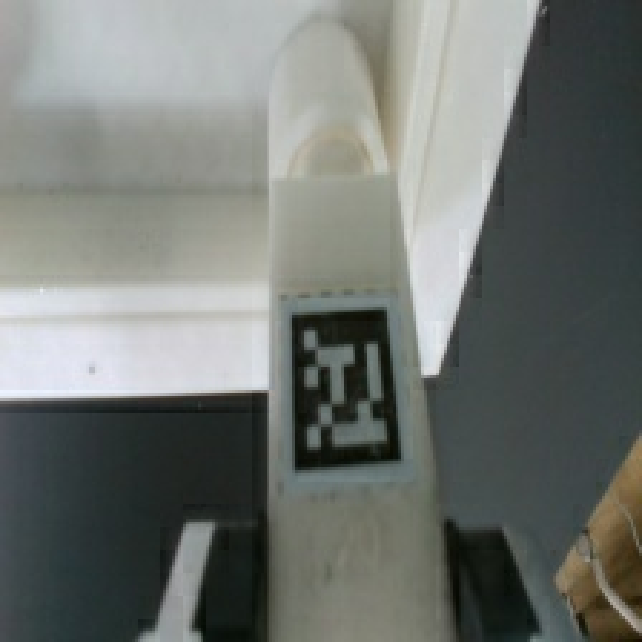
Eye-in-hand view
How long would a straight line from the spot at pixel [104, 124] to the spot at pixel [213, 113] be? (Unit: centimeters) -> 3.3
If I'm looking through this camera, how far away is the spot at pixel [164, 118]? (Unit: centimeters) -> 14.2
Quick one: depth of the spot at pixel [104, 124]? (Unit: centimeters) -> 14.1
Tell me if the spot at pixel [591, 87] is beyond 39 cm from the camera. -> no
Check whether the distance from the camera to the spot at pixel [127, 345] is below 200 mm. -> yes
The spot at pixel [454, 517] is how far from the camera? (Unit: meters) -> 0.274
